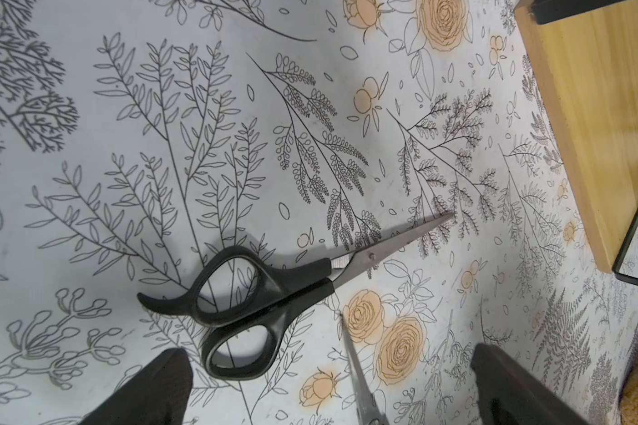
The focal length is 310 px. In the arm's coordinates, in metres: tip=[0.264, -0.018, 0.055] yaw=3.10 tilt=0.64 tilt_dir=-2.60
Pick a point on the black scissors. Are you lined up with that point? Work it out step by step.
Black scissors: pixel (288, 290)
Where the gripper would land if it went straight down: (275, 304)
Gap right in the picture ≈ 0.007 m
Gap up in the picture ≈ 0.003 m
Picture right, in the arm's axes = (cos(yaw), sin(yaw)) = (cos(3.10), sin(3.10)) = (-0.999, 0.042)
Picture up, in the arm's axes = (-sin(yaw), cos(yaw)) = (-0.042, -0.999)
Move = gap right · picture right + gap up · picture up = 0.007 · (-0.999, 0.042) + 0.003 · (-0.042, -0.999) = (-0.007, -0.003) m
New position = tip + move = (0.264, -0.018) + (-0.007, -0.003) = (0.257, -0.021) m
Length of the move = √((-0.007)² + (-0.003)²) = 0.008 m
Lined up (within 0.02 m)? 0.008 < 0.02, so yes
